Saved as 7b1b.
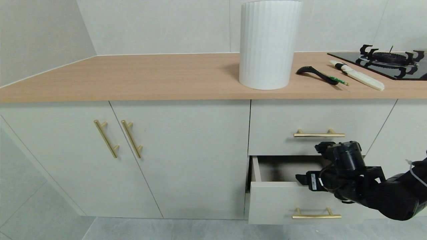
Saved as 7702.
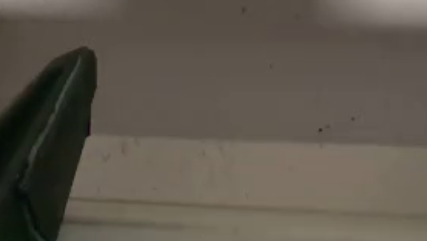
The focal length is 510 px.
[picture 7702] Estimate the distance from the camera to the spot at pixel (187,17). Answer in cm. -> 27.8 cm.
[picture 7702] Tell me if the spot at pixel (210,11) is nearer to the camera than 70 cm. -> Yes.
